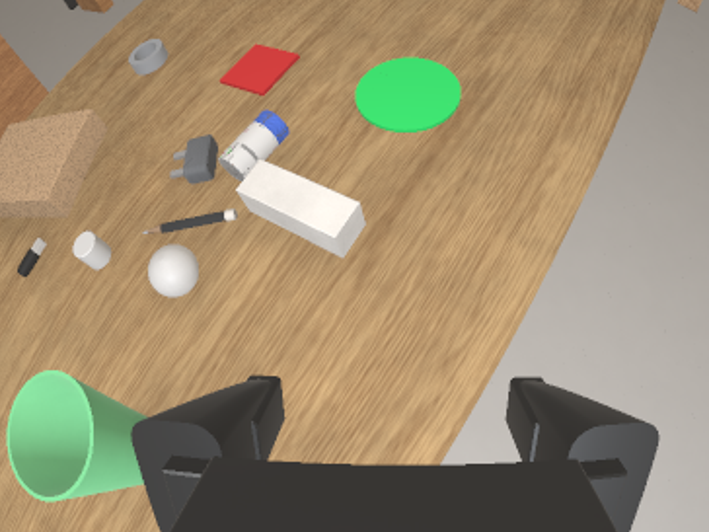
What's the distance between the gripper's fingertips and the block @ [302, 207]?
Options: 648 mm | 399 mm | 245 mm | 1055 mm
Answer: 245 mm
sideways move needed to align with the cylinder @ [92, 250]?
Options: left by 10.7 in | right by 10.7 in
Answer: left by 10.7 in
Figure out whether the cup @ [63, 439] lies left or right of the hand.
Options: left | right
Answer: left
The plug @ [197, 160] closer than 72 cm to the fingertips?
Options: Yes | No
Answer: Yes
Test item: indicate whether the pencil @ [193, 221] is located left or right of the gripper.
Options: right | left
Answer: left
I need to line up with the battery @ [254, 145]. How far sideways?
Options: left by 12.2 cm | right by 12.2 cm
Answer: left by 12.2 cm
